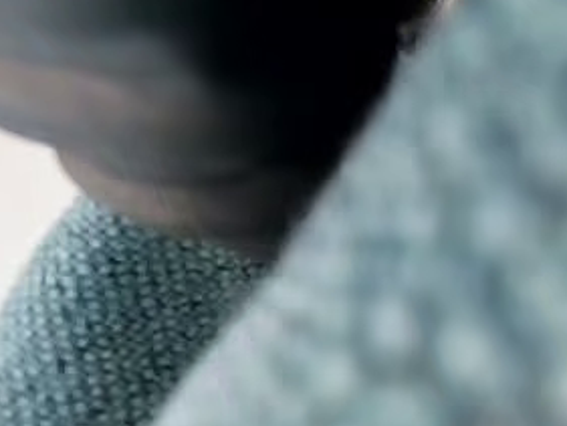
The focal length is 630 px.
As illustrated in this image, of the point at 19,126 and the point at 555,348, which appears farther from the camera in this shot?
the point at 19,126

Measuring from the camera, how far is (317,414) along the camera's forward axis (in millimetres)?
65

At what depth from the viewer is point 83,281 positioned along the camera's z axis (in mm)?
82

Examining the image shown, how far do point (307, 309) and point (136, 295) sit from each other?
0.022 metres

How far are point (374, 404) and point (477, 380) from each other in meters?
0.011

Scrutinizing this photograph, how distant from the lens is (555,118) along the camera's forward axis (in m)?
0.062

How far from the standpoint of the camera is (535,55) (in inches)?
2.58

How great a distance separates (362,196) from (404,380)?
22 mm

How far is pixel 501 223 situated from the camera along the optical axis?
6.1 centimetres

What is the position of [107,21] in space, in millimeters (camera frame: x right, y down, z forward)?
(-15, -16, 60)

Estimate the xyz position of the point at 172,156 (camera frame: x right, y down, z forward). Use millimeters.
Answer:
(-11, -6, 70)

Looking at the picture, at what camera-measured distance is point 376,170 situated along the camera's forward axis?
72mm

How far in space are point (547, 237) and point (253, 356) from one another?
0.122ft

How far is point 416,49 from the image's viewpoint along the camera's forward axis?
65mm

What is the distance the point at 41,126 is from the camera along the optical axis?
0.073 m

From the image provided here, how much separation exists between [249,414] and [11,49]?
43mm

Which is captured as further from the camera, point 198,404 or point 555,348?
point 198,404

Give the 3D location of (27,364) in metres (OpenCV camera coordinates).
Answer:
(-0.031, 0.019, 0.082)

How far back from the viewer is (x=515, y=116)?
64mm

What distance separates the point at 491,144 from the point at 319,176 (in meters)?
0.020
